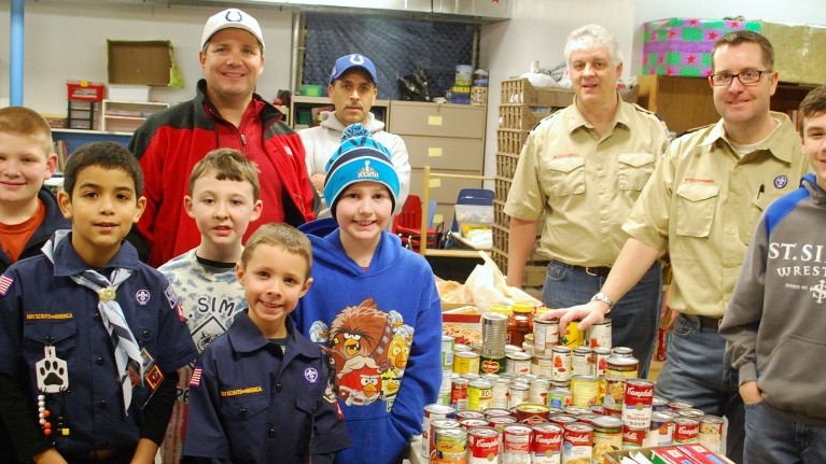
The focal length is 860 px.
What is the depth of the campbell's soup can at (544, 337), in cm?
230.7
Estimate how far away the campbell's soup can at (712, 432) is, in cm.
201.0
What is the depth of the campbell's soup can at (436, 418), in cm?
197.8
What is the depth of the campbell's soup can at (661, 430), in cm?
197.7
